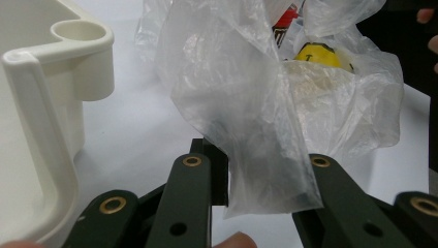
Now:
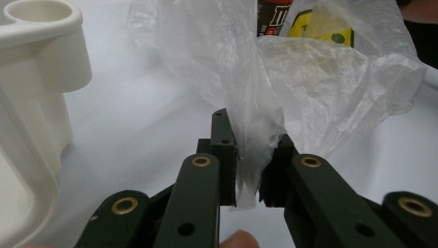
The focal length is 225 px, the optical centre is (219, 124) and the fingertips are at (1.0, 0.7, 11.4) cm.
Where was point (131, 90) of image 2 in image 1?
[137, 101]
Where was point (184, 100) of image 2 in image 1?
[186, 112]
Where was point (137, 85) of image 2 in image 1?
[142, 97]
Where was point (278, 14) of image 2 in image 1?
[276, 37]
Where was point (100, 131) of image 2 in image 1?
[109, 139]
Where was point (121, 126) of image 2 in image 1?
[128, 135]
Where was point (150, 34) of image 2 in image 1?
[154, 52]
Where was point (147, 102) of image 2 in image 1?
[151, 113]
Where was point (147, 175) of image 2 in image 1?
[153, 181]
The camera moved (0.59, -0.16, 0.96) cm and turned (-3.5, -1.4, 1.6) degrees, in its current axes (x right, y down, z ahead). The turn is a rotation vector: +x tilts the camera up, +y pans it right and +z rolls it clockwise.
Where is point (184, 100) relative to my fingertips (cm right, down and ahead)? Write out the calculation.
Match in image 1: (186, 112)
Lens distortion: small
Corrected for the turn = (186, 112) rotated by (3.5, 1.4, -1.6) degrees = (191, 99)
Disparity in x = 191 − 184 = 7 px, too small to triangulate
Estimated depth ≈ 17.4 cm
Right of the camera = (x − centre x) × depth ÷ focal length = (184 − 219) × 17.4 ÷ 225 = -2.7 cm
Down from the camera = (y − centre y) × depth ÷ focal length = (100 − 124) × 17.4 ÷ 225 = -1.9 cm
Offset = (right, down, depth) − fingertips = (-2.7, -1.9, 17.4) − (1.0, 0.7, 11.4) = (-3.7, -2.6, 6.0) cm
Between the fingers? no
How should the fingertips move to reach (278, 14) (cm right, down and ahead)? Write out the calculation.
Match in image 1: (276, 37)
Lens distortion: small
Corrected for the turn = (276, 37) rotated by (3.5, 1.4, -1.6) degrees = (281, 18)
Disparity in y = 18 − 14 = 4 px, too small to triangulate
Estimated depth ≈ 20.9 cm
Right of the camera = (x − centre x) × depth ÷ focal length = (278 − 219) × 20.9 ÷ 225 = 5.5 cm
Down from the camera = (y − centre y) × depth ÷ focal length = (14 − 124) × 20.9 ÷ 225 = -10.2 cm
Offset = (right, down, depth) − fingertips = (5.5, -10.2, 20.9) − (1.0, 0.7, 11.4) = (4.5, -10.9, 9.5) cm
Between the fingers? no
